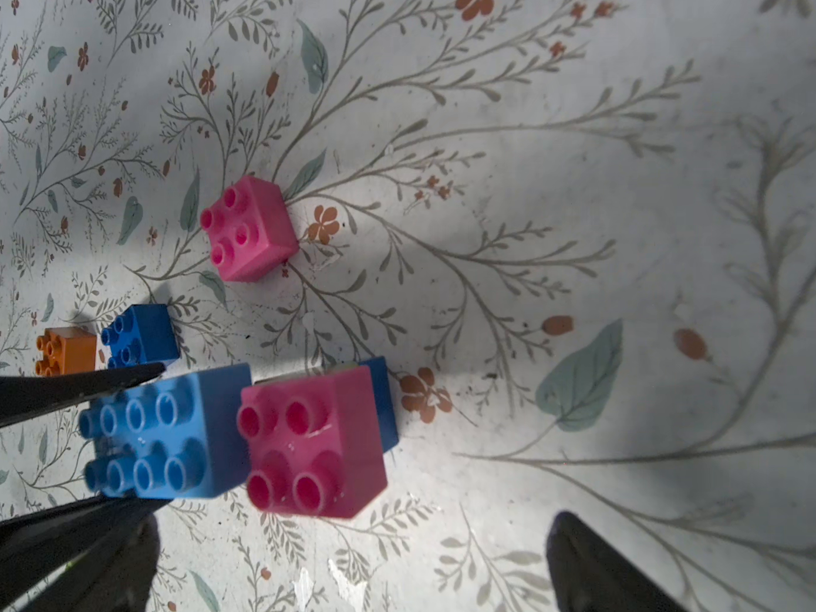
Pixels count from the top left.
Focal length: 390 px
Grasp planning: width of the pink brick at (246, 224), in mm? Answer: 36 millimetres
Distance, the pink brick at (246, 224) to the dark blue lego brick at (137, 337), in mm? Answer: It comes to 100 millimetres.
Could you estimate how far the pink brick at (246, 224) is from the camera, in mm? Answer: The pink brick at (246, 224) sits about 156 millimetres away.
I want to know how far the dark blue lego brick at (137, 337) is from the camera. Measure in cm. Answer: The camera is 20.8 centimetres from the dark blue lego brick at (137, 337).
